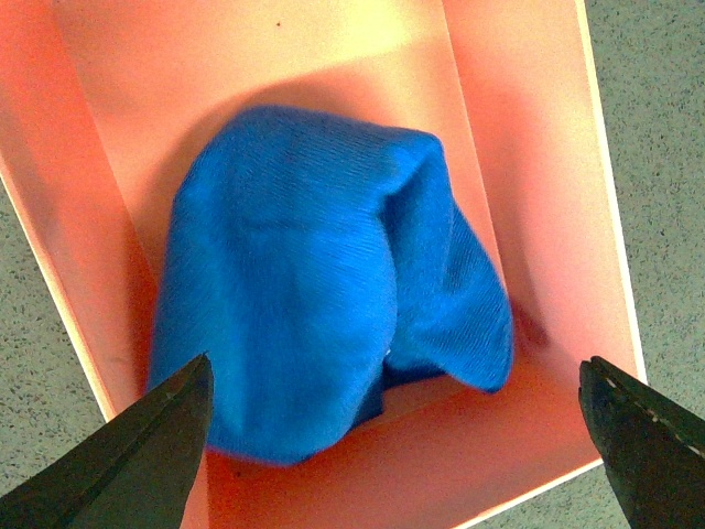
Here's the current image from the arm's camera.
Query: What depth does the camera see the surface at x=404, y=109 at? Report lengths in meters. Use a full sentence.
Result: The depth of the surface at x=404, y=109 is 0.274 m.
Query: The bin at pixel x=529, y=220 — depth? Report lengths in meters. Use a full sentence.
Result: Relative to the camera, the bin at pixel x=529, y=220 sits at a depth of 0.249 m.
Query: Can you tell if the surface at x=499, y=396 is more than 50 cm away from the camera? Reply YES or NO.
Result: NO.
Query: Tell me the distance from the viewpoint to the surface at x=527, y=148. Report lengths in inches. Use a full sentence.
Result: The distance between the lens and the surface at x=527, y=148 is 9.1 in.
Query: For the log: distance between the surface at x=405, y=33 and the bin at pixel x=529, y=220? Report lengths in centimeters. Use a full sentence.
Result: The distance of the surface at x=405, y=33 from the bin at pixel x=529, y=220 is about 13.7 cm.
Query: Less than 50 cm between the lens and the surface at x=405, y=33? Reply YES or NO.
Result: YES.
